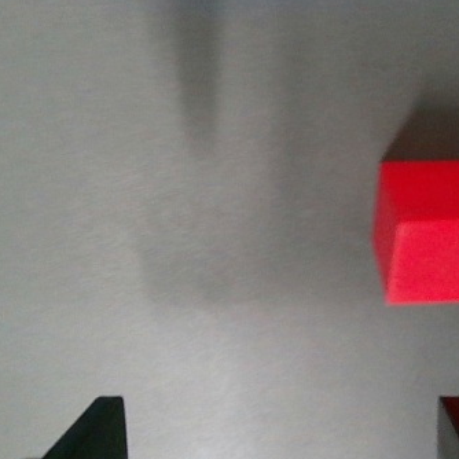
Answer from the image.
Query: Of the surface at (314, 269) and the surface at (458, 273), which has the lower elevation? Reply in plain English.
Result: It's the surface at (314, 269).
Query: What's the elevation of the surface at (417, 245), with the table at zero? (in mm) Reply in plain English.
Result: It's 34 millimetres up.
